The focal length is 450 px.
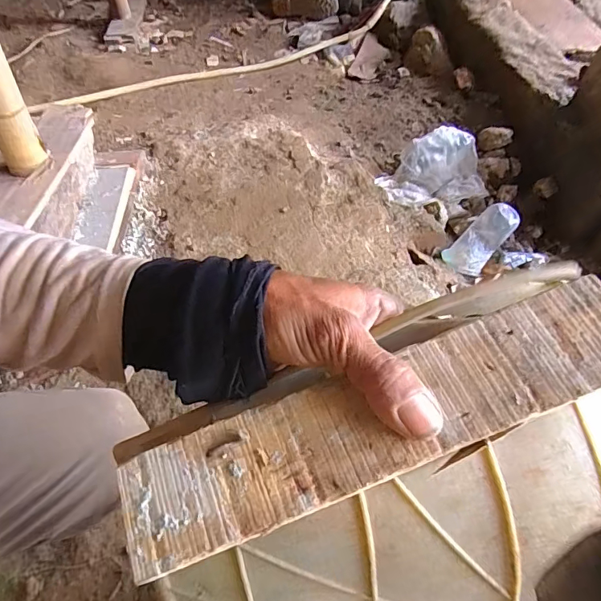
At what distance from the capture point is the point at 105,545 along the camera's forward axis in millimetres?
562

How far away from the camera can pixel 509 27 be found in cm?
149.7

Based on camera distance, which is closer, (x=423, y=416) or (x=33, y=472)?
(x=423, y=416)

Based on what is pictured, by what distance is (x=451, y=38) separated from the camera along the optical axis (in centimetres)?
158.3

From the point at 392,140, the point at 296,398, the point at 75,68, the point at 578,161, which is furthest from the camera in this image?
the point at 75,68

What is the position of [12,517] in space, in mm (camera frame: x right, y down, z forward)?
(-253, 190, 391)

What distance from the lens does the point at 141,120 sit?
4.279 feet

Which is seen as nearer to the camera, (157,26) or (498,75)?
(498,75)

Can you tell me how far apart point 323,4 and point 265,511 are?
2.17 metres

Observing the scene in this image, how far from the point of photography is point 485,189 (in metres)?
1.13

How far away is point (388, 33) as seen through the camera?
6.049ft

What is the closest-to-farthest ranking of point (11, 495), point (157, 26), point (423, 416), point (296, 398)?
point (423, 416) < point (296, 398) < point (11, 495) < point (157, 26)

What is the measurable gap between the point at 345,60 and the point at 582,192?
40.57 inches

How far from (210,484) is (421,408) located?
102 mm

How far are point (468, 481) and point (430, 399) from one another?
0.206ft

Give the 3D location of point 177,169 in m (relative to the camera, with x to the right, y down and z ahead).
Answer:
(-0.284, -0.301, 1.023)

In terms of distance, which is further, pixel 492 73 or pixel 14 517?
pixel 492 73

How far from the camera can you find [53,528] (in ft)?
1.36

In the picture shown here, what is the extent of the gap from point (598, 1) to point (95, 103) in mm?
1957

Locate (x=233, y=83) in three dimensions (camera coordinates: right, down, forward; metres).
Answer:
(-0.234, -0.758, 1.550)

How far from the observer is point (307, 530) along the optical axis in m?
0.24

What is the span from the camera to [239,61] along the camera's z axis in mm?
1649

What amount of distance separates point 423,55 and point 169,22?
3.565ft
